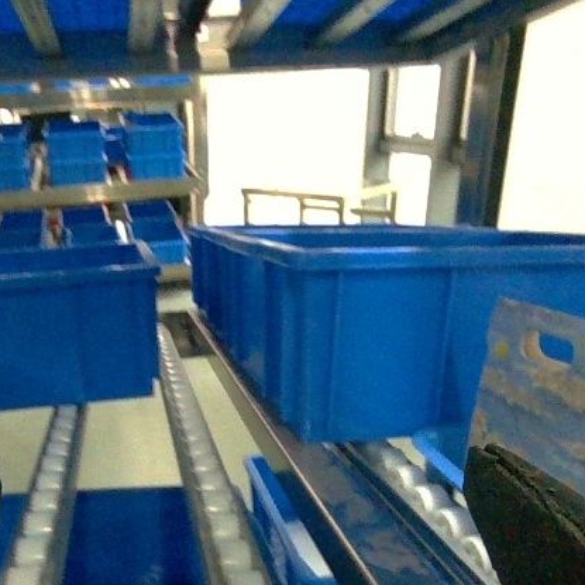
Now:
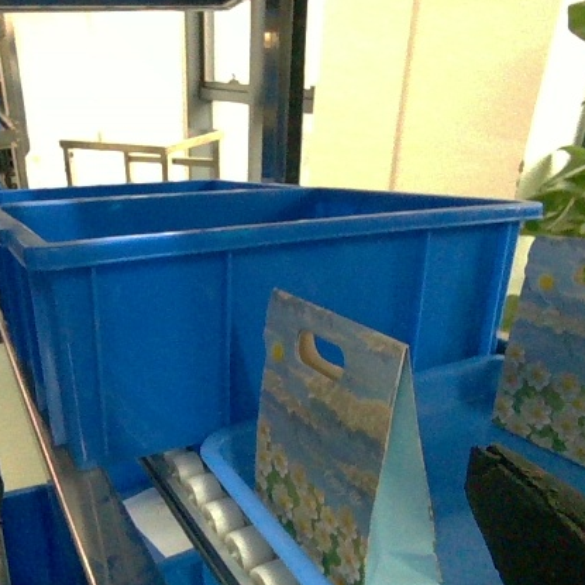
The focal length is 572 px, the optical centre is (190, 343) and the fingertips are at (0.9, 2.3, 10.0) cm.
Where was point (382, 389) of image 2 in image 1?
out of view
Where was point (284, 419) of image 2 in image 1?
[503, 409]
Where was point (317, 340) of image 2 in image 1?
[544, 338]
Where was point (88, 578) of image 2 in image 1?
[323, 516]
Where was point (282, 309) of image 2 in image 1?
[509, 313]
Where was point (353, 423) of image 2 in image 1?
[580, 405]
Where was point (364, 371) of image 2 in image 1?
out of view
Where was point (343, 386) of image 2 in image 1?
[571, 374]
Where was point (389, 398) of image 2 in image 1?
out of view
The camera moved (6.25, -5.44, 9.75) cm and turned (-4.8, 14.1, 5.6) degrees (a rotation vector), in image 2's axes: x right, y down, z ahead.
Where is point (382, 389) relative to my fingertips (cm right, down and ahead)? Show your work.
Same point in image 1: out of view, so can't triangulate
Depth ≈ 27.5 cm
Right of the camera = (x - centre x) · depth / focal length = (382 - 190) · 27.5 / 572 = 9.2 cm
Down from the camera = (y - centre y) · depth / focal length = (389 - 343) · 27.5 / 572 = 2.2 cm
From the fingertips = (right, down, depth) - fingertips = (9.2, 2.2, 27.5) - (0.9, 2.3, 10.0) = (8.3, -0.1, 17.5) cm
Would closing now pinch that exact spot? no
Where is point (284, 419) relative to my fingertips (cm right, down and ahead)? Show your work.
Same point in image 1: (503, 409)
Lens distortion: small
Without the rotation = (503, 409) rotated by (4.8, -14.1, -5.6) degrees = (340, 335)
Shift in y = 335 - 419 = -84 px
Pixels from centre = 335 - 343 = -8 px
Depth = (focal length · move down - pixels from centre · move ahead) / shift = (572 · (-5.44) - (-8) · 9.75) / (-84) = (-3111.68 - (-78)) / (-84) = -3033.68 / (-84) = 36.1 cm
Right of the camera = (x - centre x) · depth / focal length = (284 - 190) · 36.1 / 572 = 5.9 cm
Down from the camera = (y - centre y) · depth / focal length = (419 - 343) · 36.1 / 572 = 4.8 cm
From the fingertips = (right, down, depth) - fingertips = (5.9, 4.8, 36.1) - (0.9, 2.3, 10.0) = (5.0, 2.5, 26.1) cm
Would closing now pinch that exact spot? no
